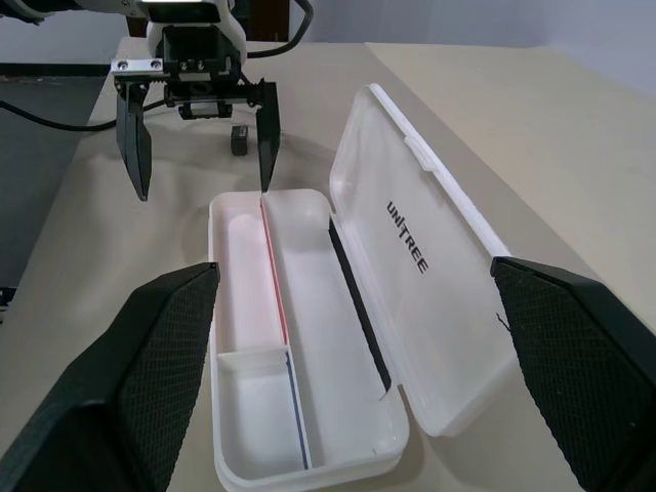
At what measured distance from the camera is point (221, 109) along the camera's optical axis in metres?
0.289

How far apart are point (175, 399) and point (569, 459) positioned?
0.231 ft

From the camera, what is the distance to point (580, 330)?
0.223 feet

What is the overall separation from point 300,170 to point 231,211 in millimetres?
76

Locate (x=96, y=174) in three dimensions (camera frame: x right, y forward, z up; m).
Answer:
(-0.180, 0.323, 0.057)

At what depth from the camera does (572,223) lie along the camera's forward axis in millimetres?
337

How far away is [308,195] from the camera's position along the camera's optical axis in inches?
12.18

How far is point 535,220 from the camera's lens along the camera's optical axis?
324 millimetres

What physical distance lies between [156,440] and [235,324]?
0.168 meters

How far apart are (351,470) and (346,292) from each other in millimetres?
108

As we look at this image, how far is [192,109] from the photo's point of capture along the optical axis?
0.284 metres

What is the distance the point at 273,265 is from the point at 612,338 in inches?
8.60

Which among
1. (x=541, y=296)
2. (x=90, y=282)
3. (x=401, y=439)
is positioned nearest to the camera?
(x=541, y=296)

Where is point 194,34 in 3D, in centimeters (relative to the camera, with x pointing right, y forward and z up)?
(-8.3, 26.2, 13.8)

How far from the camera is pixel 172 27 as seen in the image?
26.1cm

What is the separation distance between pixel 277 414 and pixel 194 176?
209 millimetres

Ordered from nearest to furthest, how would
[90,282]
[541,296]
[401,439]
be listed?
[541,296]
[401,439]
[90,282]

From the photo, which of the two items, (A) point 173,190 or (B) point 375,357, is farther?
(A) point 173,190

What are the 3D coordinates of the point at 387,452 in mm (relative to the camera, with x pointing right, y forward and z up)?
(29, 176, -90)

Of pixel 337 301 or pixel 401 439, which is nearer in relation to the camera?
pixel 401 439

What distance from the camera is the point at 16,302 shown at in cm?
22.7

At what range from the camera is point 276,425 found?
191 millimetres

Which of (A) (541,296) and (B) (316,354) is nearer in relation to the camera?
(A) (541,296)
